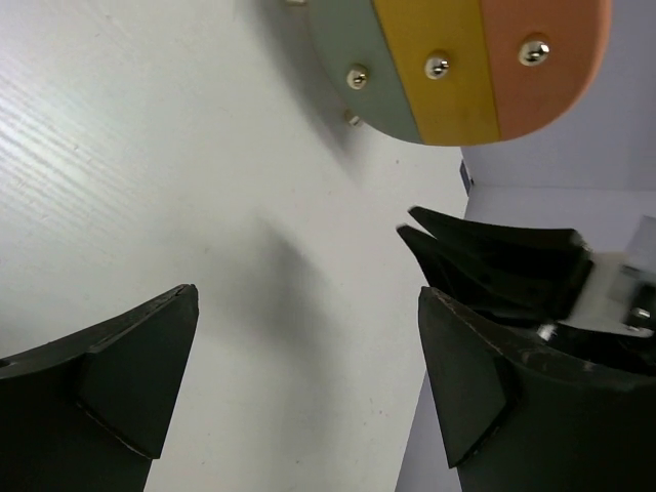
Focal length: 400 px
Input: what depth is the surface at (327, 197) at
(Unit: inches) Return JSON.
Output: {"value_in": 18.4}
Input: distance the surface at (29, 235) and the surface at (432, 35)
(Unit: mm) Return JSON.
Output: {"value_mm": 318}
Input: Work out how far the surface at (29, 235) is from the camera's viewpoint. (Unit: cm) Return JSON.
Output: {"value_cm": 22.7}
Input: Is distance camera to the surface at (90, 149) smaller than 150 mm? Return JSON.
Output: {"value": false}
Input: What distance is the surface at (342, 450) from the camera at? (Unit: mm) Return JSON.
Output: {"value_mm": 571}
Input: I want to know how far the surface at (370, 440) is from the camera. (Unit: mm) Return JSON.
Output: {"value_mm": 647}
